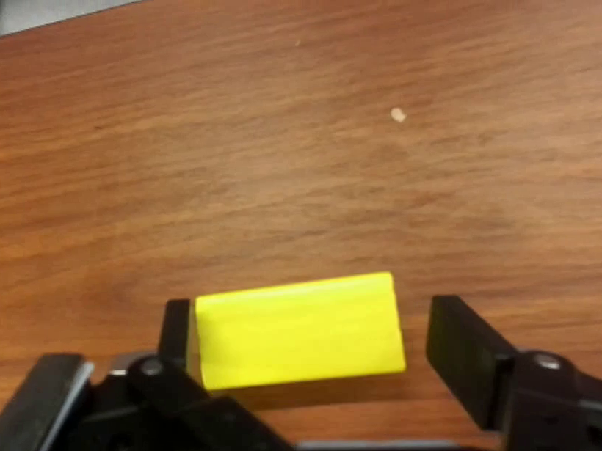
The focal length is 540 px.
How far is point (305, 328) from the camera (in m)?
0.17
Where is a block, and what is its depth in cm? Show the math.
Location: (301, 334)
Opposite edges: (293, 285), (304, 379)
Apparent span = √((304 − 293)² + (379 − 285)²) = 95 px
True span ≈ 3.0 cm
Distance from the camera = focal length × true span / apparent span = 540 × 3.0 / 95 = 17.1 cm
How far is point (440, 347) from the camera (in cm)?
16.0
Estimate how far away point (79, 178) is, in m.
0.23
